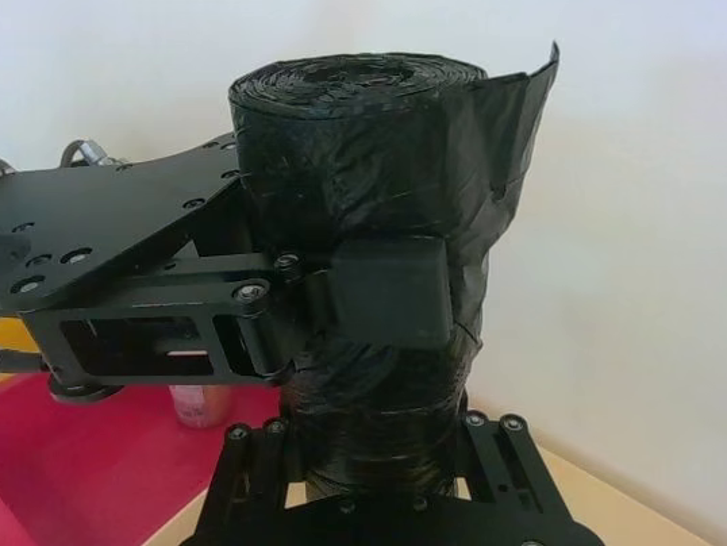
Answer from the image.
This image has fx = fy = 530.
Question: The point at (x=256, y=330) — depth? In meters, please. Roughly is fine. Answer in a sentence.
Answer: The depth of the point at (x=256, y=330) is 0.09 m.

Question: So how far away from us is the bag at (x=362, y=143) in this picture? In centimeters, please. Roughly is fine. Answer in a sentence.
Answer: The bag at (x=362, y=143) sits 9 cm from the camera.

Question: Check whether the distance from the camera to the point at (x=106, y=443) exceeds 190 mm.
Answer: yes

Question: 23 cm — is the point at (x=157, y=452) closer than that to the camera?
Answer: no

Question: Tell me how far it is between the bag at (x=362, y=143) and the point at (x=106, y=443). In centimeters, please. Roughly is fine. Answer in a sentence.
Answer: In the real scene, the bag at (x=362, y=143) and the point at (x=106, y=443) are separated by 40 cm, point to point.

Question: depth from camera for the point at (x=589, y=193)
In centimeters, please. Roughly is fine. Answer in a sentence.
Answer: The z-distance from the camera to the point at (x=589, y=193) is 27 cm.

